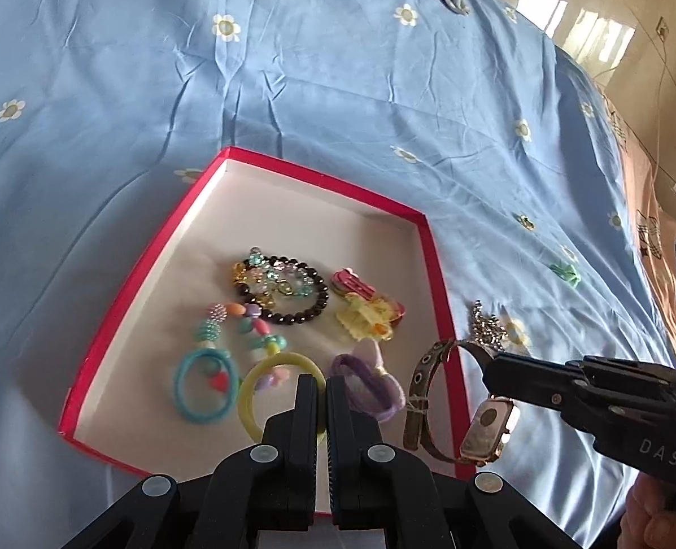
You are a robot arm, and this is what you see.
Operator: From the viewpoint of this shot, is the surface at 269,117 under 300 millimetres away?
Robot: no
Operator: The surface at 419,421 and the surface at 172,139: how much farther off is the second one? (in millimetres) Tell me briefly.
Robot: Around 226 millimetres, I think.
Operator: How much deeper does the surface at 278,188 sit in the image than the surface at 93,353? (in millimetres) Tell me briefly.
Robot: My estimate is 197 millimetres.
